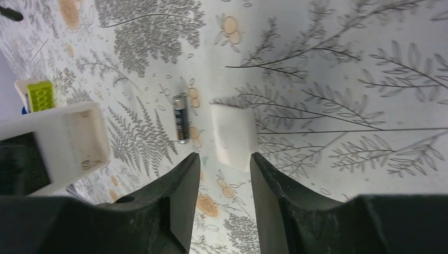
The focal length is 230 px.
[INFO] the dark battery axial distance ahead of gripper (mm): 50
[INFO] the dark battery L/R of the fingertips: left
